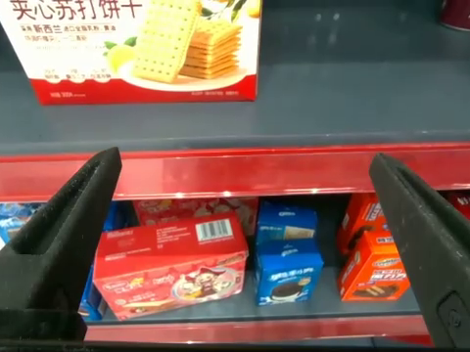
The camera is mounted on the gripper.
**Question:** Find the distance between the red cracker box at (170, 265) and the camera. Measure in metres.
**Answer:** Roughly 0.474 m

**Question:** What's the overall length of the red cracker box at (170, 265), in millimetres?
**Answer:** Roughly 228 mm

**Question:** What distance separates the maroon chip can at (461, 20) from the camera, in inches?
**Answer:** Roughly 15.4 in

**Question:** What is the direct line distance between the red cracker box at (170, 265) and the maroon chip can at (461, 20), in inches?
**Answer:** Roughly 19.6 in

